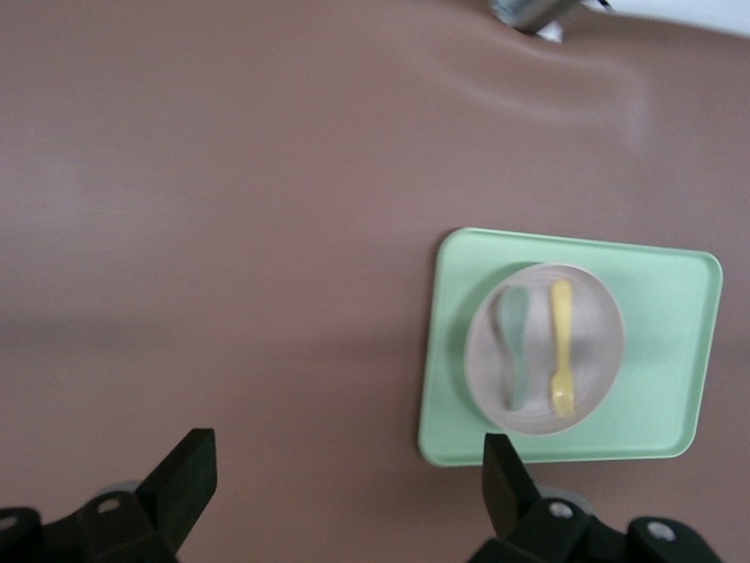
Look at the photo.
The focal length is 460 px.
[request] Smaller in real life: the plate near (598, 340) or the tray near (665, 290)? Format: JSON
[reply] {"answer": "plate"}
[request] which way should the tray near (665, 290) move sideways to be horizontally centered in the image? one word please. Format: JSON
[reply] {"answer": "left"}
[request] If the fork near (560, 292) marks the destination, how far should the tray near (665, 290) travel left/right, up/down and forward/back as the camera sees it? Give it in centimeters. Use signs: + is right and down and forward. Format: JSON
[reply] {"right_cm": -14.7, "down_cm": 0.2, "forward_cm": -4.4}
